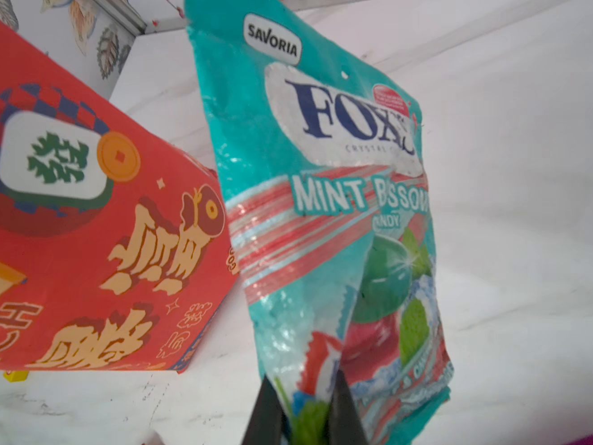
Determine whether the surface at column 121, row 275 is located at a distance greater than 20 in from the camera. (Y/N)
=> N
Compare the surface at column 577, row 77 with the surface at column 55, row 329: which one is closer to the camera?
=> the surface at column 55, row 329
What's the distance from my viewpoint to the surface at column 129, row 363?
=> 9.6 in
